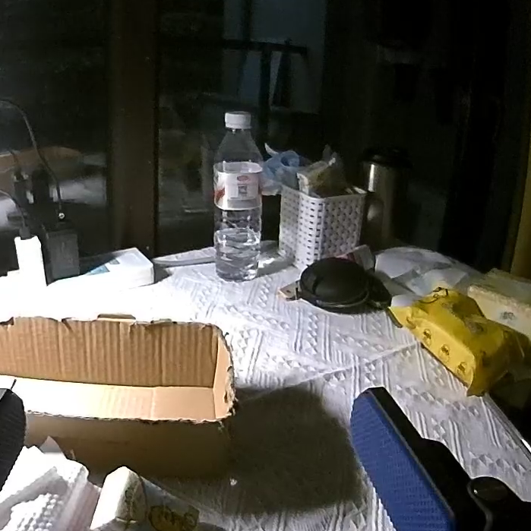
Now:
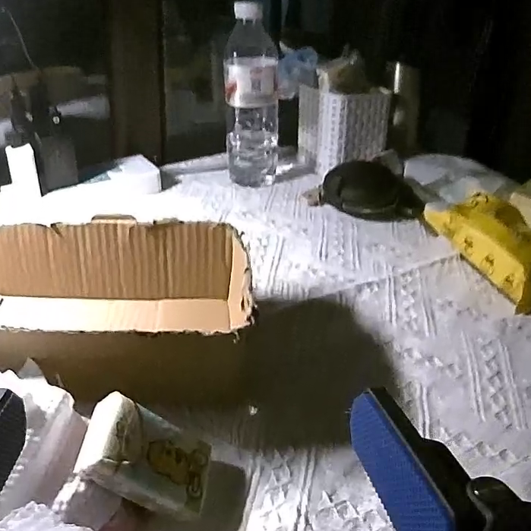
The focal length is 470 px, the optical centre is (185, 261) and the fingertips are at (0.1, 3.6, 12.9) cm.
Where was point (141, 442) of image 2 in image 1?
[144, 506]
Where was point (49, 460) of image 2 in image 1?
[70, 519]
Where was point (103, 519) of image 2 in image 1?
out of view
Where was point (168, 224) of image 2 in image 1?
[163, 324]
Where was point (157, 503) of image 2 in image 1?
out of view
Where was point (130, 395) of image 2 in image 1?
[135, 469]
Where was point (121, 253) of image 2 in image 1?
[122, 347]
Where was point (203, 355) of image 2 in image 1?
[193, 440]
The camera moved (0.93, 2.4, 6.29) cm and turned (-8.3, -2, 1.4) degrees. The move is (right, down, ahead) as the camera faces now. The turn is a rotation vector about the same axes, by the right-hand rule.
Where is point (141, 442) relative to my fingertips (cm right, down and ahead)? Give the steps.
Match in image 1: (144, 506)
Lens distortion: significant, but it mostly cancels in the depth
Without the rotation = (144, 506) rotated by (8.3, 2, -1.4) degrees = (167, 425)
Disparity in x = 167 − 141 = 26 px
Pixels from centre = 167 − 185 = -18 px
Depth = (focal length × move right − pixels from centre × move ahead) ÷ disparity = (470 × 0.93 − (-18) × 6.29) ÷ 26 = (437.1 − (-113.22)) ÷ 26 = 550.32 ÷ 26 = 21.2 cm
Right of the camera ≈ -2.1 cm
Down from the camera ≈ 8.7 cm
Offset = (right, down, depth) − fingertips = (-2.1, 8.7, 21.2) − (0.1, 3.6, 12.9) = (-2.2, 5.1, 8.3) cm
Between the fingers? no
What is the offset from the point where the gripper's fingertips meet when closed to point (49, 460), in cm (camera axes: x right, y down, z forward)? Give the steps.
Match in image 1: (70, 519)
Lens distortion: significant, but it mostly cancels in the depth
Without the rotation = (70, 519) rotated by (8.3, 2, -1.4) degrees = (99, 437)
Disparity in x = 99 − 49 = 50 px
Pixels from centre = 99 − 185 = -86 px
Depth = (focal length × move right − pixels from centre × move ahead) ÷ disparity = (470 × 0.93 − (-86) × 6.29) ÷ 50 = (437.1 − (-540.94)) ÷ 50 = 978.04 ÷ 50 = 19.6 cm
Right of the camera ≈ -6.3 cm
Down from the camera ≈ 9.2 cm
Offset = (right, down, depth) − fingertips = (-6.3, 9.2, 19.6) − (0.1, 3.6, 12.9) = (-6.4, 5.6, 6.7) cm
Between the fingers? no
